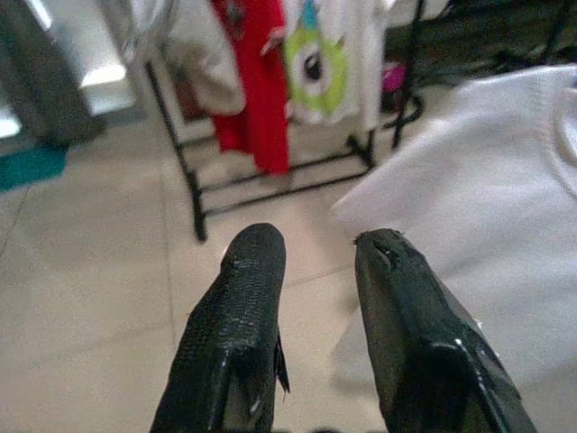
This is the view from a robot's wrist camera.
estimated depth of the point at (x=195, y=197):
120 cm.
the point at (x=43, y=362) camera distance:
87 cm.
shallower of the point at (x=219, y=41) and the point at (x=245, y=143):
The point at (x=219, y=41).
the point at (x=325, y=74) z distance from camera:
106 cm.
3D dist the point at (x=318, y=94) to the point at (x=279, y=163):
24 cm.
